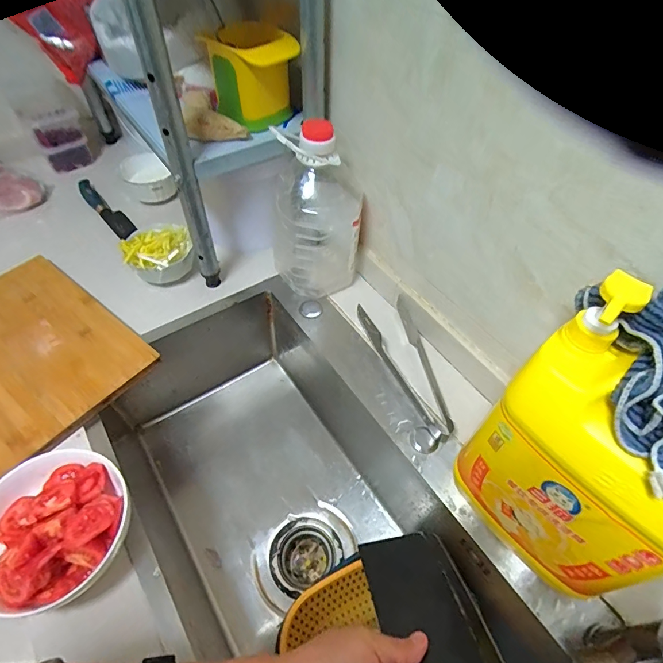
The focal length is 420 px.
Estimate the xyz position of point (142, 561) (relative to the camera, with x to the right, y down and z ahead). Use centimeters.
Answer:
(-20.8, 25.3, 46.3)

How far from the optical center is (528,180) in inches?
16.24

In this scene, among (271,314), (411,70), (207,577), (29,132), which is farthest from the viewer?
(29,132)

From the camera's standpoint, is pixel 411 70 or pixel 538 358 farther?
pixel 411 70

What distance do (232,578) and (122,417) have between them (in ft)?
1.08

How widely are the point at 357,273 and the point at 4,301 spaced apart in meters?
0.58

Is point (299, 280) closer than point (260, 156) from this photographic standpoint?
No

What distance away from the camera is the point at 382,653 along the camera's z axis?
298 mm

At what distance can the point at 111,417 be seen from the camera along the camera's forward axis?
2.381 feet

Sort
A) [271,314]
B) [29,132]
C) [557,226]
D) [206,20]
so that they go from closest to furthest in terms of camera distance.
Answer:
1. [557,226]
2. [206,20]
3. [271,314]
4. [29,132]

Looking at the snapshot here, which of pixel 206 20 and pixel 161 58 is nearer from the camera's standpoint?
pixel 161 58

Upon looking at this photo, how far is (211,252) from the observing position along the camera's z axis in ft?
2.22

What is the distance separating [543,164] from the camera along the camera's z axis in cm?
39.2

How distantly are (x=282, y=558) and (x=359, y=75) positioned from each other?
70.5 centimetres

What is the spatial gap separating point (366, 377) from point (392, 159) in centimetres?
31.0

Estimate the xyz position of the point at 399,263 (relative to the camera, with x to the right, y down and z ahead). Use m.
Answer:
(0.107, -0.108, 0.665)

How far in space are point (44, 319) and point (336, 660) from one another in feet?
2.19

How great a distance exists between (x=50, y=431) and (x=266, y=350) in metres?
0.38

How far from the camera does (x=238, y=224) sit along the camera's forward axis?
2.298 ft

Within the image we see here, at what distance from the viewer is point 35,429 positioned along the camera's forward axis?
545 millimetres

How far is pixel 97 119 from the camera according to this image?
3.093 ft

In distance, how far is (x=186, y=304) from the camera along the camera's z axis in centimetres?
72.3

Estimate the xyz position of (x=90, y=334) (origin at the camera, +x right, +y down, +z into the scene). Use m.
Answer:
(-0.366, 0.005, 0.639)
